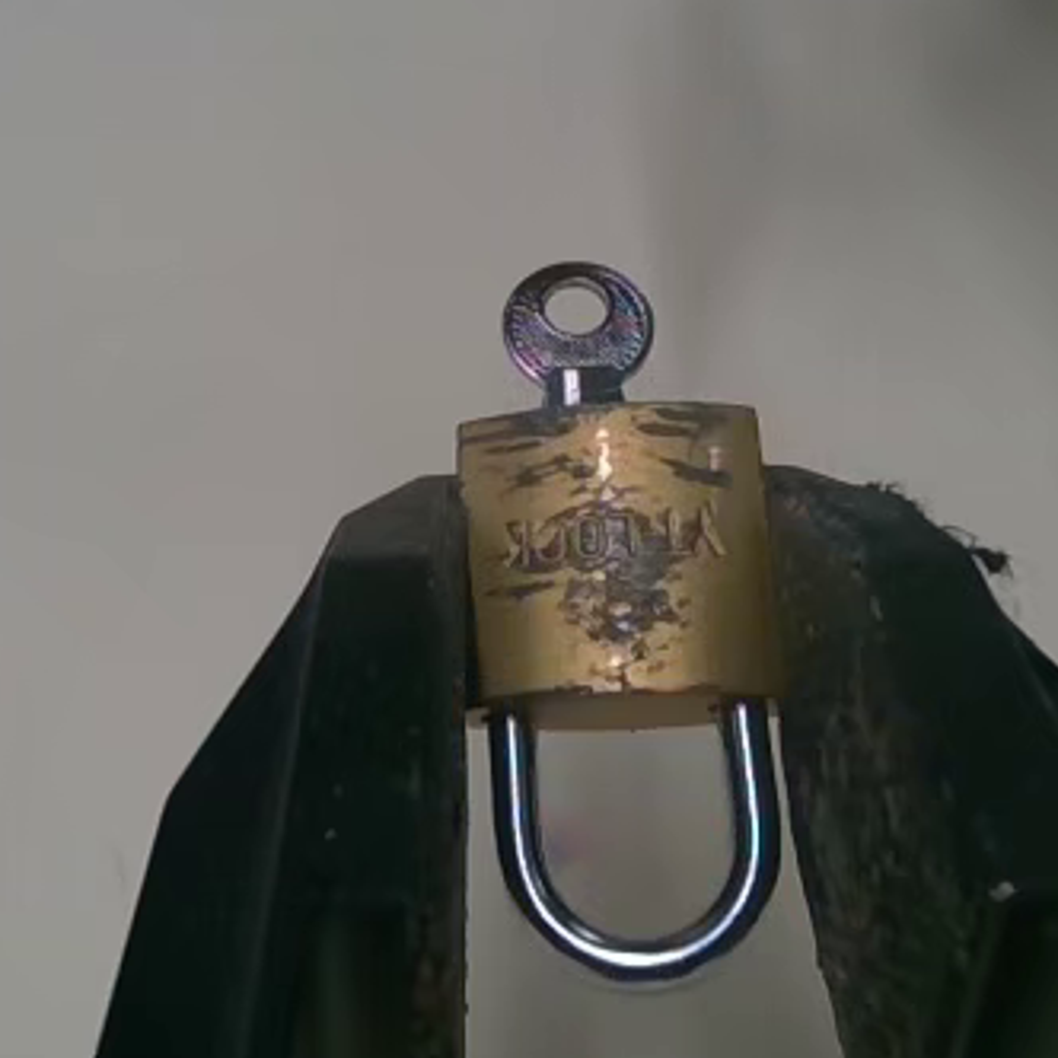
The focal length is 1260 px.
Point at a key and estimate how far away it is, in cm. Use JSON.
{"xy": [575, 336], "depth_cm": 10.3}
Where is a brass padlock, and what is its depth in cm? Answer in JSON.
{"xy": [616, 556], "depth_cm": 8.7}
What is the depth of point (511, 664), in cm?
8.7
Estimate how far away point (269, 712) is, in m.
0.070
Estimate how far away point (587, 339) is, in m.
0.103
